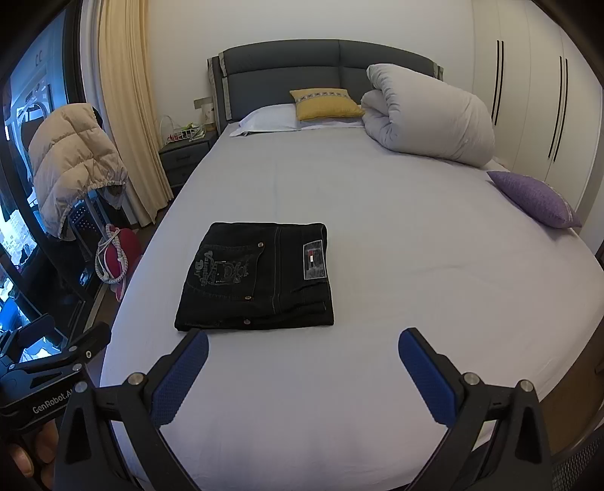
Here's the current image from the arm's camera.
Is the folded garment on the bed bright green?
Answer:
No, it's black.
Distance of point column 441, row 295 from the lens? Use inches. Reply in plain English.
Answer:
Looks like 14.1 inches.
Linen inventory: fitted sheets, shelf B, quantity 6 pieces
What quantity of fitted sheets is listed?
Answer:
6 pieces
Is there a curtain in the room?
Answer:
Yes, there is.
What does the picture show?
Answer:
A bedroom with a large bed holding a folded black garment, pillows and a rolled-up quilt, with gripper jaws in the foreground.
